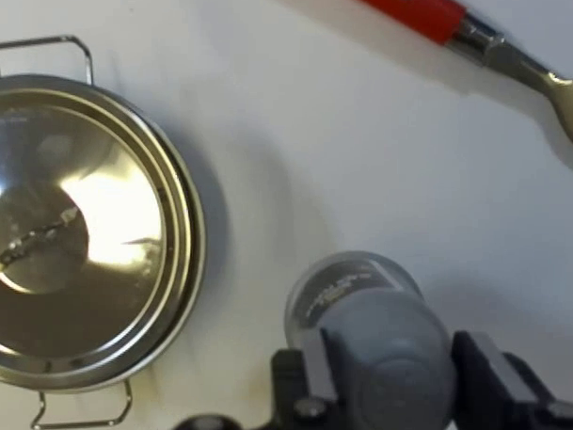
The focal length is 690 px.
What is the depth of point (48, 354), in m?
0.230
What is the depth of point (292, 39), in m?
0.236
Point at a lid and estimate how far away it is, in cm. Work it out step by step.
Pixel: (48, 232)
Edge pixels: (47, 75), (47, 389)
Apparent size = 389 − 75 = 314 px
Real size ≈ 10.1 cm
Depth = focal length × real size ÷ apparent size = 690 × 10.1 ÷ 314 = 22.2 cm
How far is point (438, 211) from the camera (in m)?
0.240
